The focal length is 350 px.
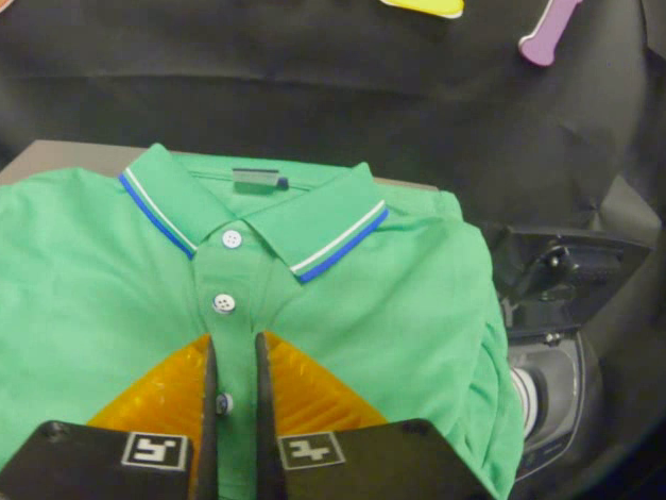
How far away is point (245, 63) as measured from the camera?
0.473m

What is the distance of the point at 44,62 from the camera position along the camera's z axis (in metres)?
0.367

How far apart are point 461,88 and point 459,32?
0.134 m

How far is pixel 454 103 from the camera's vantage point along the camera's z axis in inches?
23.90

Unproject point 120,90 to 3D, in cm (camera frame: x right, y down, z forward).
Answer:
(-35.8, -32.1, 46.6)

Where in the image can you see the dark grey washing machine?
(551, 385)

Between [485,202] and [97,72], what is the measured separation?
92.1 centimetres

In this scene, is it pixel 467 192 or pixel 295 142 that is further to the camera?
pixel 467 192

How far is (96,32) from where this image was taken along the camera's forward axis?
1.174 ft

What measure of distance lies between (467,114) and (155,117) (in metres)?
0.618

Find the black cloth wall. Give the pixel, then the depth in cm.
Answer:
[190, 76], 47.4 cm

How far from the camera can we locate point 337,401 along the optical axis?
0.104m

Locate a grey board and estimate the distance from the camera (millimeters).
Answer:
(51, 157), 238 millimeters

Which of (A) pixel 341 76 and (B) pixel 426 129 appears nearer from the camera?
(A) pixel 341 76

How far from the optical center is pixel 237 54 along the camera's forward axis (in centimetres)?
45.7

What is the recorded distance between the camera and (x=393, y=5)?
1.349 ft

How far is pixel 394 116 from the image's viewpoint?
2.013ft

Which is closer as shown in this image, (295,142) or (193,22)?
(193,22)

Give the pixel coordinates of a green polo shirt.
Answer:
[32,320]

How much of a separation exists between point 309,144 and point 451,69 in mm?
327

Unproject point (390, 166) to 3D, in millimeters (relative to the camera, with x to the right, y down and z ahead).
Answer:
(128, -197, 718)
